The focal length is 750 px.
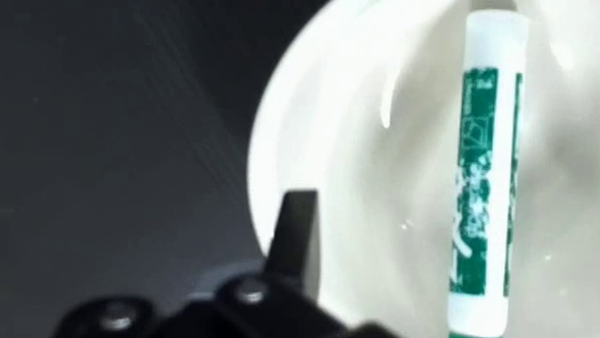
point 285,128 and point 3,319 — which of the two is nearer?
point 285,128

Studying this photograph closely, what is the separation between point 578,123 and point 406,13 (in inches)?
2.72

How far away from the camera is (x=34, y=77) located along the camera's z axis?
0.249 meters

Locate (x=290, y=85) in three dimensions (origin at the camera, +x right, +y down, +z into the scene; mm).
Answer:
(-2, -20, 179)

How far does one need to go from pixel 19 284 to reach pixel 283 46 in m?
0.134

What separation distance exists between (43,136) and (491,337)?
159mm

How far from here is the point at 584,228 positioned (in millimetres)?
234

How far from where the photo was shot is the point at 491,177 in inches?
7.74

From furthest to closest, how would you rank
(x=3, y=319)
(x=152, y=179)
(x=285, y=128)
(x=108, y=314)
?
1. (x=3, y=319)
2. (x=152, y=179)
3. (x=285, y=128)
4. (x=108, y=314)

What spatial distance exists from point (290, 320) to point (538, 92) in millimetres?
150

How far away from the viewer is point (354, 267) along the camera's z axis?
0.760 ft

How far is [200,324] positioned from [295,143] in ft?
0.294

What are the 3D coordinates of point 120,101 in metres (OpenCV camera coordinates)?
(-0.058, -0.022, 0.250)

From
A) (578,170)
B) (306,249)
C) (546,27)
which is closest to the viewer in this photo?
(306,249)

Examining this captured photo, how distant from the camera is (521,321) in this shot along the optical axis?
0.764 ft

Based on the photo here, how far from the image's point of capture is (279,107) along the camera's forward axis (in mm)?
182

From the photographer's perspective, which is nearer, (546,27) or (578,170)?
(546,27)

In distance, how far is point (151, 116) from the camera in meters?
0.252

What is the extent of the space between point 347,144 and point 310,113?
0.029 meters

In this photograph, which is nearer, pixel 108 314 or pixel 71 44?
pixel 108 314

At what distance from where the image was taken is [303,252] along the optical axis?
5.12 inches

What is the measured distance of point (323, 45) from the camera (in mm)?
177

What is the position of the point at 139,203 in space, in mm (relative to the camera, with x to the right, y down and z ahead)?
(-55, 12, 267)
